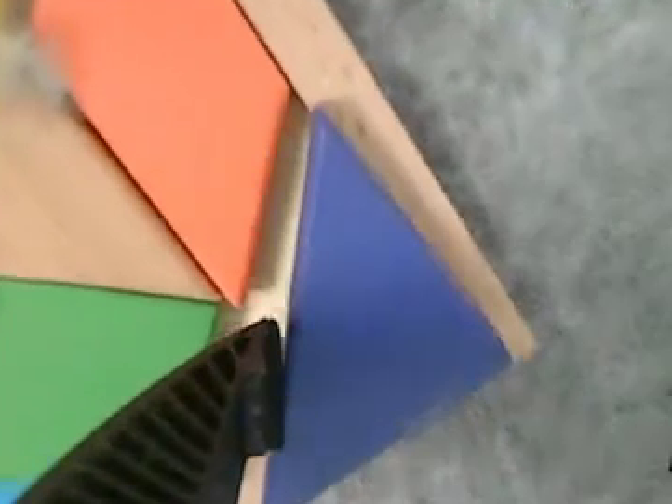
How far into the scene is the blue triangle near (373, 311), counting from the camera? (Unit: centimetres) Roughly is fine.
12
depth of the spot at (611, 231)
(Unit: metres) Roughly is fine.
0.14
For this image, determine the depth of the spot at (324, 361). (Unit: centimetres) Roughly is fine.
13
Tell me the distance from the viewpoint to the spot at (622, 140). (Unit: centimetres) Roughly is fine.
13
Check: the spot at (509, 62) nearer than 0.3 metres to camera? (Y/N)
Y
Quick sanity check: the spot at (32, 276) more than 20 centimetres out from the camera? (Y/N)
N
